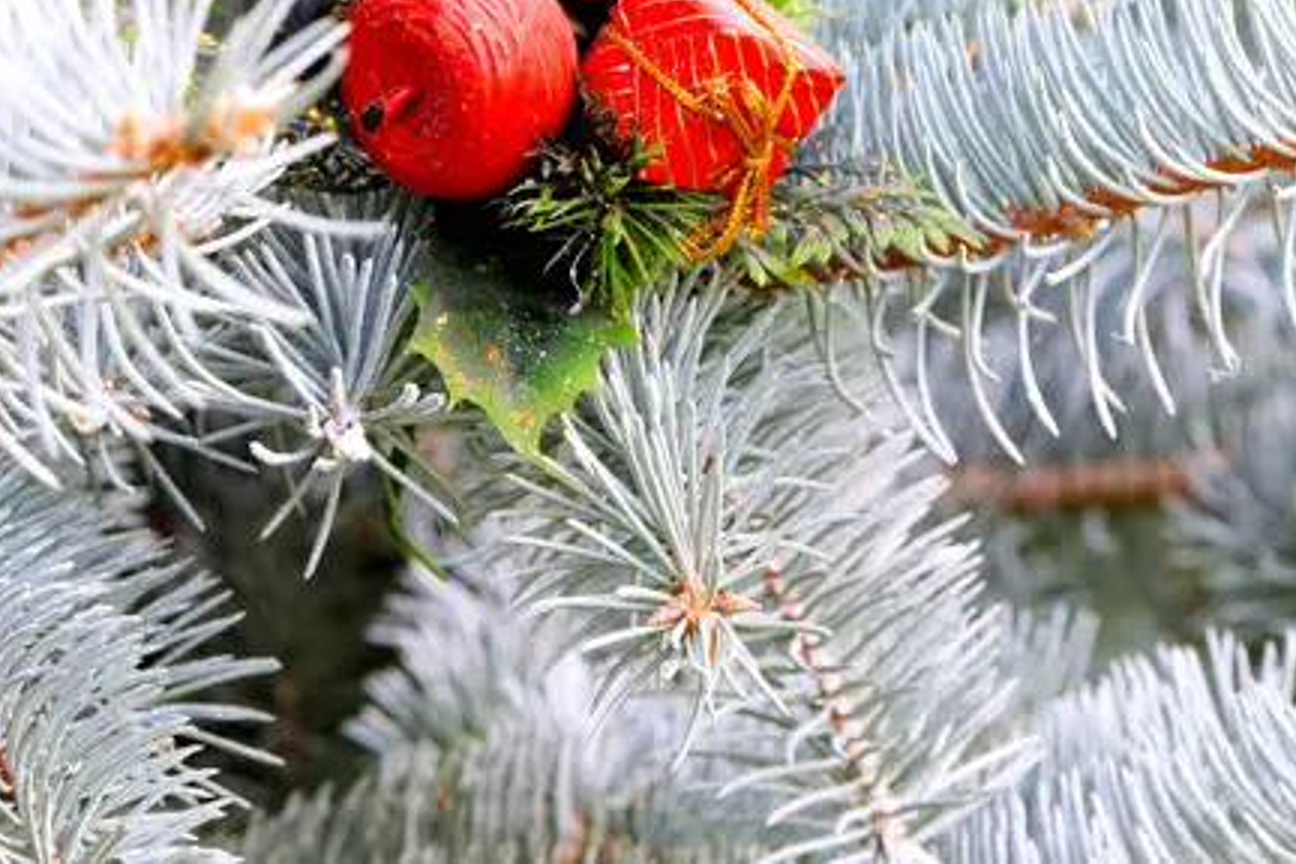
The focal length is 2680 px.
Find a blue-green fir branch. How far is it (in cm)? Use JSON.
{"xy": [1165, 142], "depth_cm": 28.3}
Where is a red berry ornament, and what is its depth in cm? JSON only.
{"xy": [709, 88], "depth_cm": 27.7}
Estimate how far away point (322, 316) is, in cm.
28.3
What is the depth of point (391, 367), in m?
0.282
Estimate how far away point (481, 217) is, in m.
0.289
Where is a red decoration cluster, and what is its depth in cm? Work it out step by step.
Pixel: (523, 73)
Edge pixels: (349, 55), (823, 103)
Apparent size = sqrt((823 - 349)^2 + (103 - 55)^2) = 476 px
Physical size: about 5.0 cm
Depth = focal length * physical size / apparent size = 2680 * 5.0 / 476 = 28.2 cm
